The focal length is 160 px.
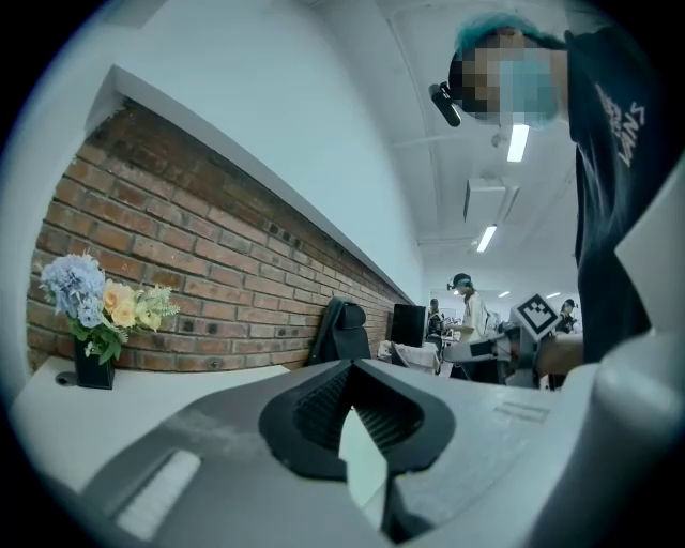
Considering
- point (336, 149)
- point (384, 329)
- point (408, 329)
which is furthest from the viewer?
point (384, 329)

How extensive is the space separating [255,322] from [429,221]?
3.49 m

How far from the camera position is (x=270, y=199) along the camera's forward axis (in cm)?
58.7

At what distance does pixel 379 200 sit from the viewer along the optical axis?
1.25 metres

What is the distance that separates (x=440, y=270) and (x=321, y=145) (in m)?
4.57

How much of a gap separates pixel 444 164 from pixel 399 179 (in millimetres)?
797

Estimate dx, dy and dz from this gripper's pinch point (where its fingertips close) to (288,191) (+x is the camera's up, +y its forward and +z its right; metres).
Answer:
(0.361, 0.418, -0.214)

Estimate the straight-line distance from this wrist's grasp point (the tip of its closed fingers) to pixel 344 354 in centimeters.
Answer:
66.0

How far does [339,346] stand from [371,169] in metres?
1.24

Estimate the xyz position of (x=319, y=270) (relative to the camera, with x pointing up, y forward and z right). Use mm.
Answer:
(30, 861, -140)

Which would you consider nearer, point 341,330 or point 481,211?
point 341,330

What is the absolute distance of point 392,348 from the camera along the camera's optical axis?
1.33m

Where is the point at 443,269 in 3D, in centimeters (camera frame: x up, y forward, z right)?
(18.9, 416.0, 277.7)

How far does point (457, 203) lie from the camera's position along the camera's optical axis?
2.54m

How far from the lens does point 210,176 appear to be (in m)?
0.38

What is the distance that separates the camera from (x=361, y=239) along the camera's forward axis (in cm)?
97.3

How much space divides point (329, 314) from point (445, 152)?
2569 millimetres

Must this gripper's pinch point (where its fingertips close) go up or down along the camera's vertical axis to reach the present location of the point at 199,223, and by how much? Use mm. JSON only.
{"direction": "up", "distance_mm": 213}

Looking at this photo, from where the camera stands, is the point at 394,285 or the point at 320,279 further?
the point at 394,285

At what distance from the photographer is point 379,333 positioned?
66.13 inches

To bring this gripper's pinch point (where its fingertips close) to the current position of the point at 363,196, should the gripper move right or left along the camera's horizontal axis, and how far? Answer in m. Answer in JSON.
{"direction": "right", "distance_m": 0.109}

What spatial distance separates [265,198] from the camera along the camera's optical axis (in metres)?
0.57

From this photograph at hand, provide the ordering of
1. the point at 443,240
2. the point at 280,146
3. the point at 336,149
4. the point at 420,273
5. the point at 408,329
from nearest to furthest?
1. the point at 280,146
2. the point at 336,149
3. the point at 408,329
4. the point at 443,240
5. the point at 420,273

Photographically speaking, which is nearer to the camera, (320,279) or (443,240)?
(320,279)

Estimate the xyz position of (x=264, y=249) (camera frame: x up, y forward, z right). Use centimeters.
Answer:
(10.1, 58.5, -31.2)

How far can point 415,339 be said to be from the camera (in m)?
1.57

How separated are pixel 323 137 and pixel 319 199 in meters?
0.34
